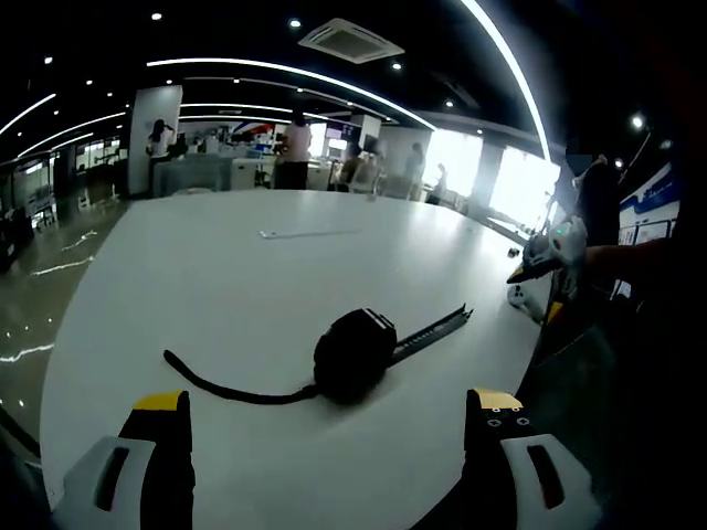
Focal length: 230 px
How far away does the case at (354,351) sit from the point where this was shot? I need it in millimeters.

205mm

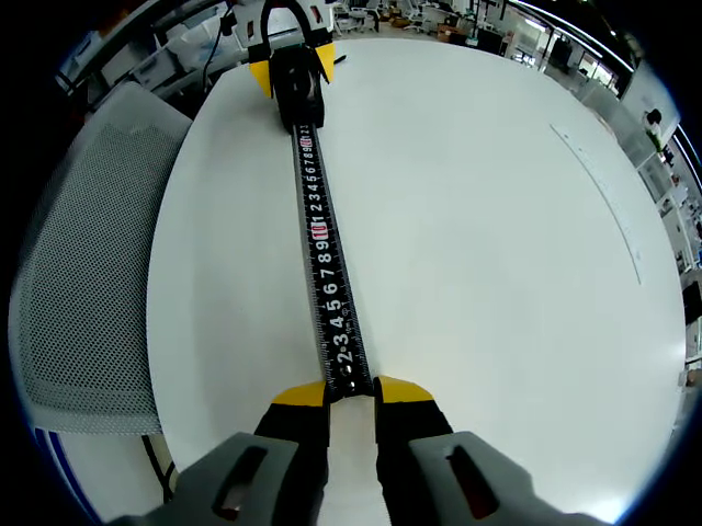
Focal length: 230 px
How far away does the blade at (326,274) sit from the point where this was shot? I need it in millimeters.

138mm

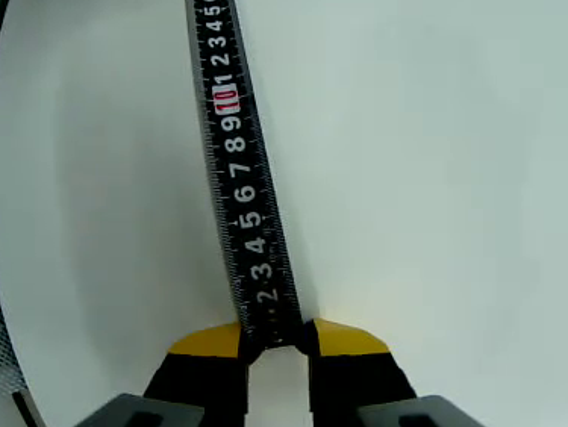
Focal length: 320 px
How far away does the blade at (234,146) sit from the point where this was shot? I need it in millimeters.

121mm

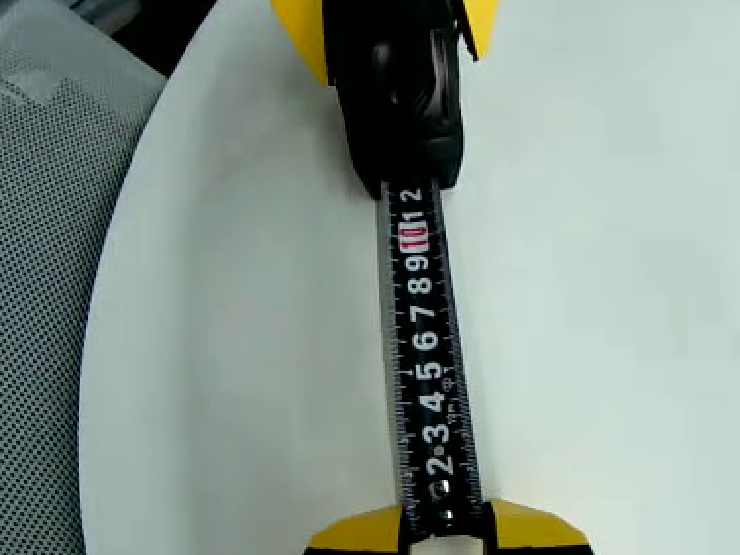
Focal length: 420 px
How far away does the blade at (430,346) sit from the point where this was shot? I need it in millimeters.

130mm

